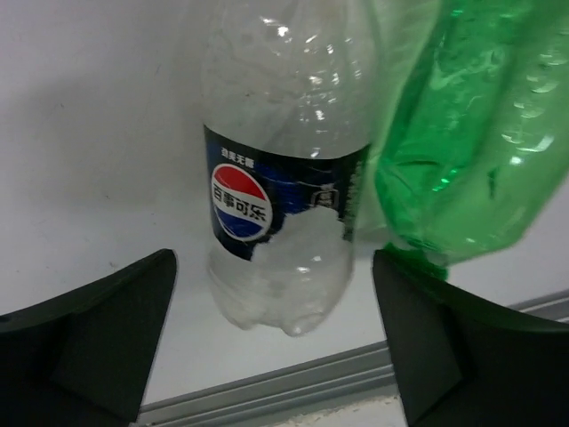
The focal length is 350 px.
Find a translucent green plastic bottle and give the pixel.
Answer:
(471, 124)

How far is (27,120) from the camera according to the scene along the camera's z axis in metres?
0.137

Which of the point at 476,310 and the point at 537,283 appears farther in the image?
the point at 537,283

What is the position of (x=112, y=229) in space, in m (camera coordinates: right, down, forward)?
(-0.087, 0.005, 0.173)

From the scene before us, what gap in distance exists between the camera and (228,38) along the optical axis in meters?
0.119

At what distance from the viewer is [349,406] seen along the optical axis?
0.318 metres

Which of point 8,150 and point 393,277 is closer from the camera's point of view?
point 393,277

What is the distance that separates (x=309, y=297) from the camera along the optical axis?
12.9 centimetres

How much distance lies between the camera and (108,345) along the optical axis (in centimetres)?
9.3

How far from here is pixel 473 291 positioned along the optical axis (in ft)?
0.739

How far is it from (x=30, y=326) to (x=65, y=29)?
10.3 cm

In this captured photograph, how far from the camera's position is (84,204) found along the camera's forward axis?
6.42 inches

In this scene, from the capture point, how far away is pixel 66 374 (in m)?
0.076

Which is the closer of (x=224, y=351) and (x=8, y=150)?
(x=8, y=150)

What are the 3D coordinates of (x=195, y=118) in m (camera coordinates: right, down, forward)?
(-0.037, -0.040, 0.141)

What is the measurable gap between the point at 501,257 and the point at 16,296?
0.941ft

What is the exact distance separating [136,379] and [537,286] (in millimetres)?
244

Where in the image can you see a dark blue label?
(283, 178)

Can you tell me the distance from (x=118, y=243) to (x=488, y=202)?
16.9 centimetres
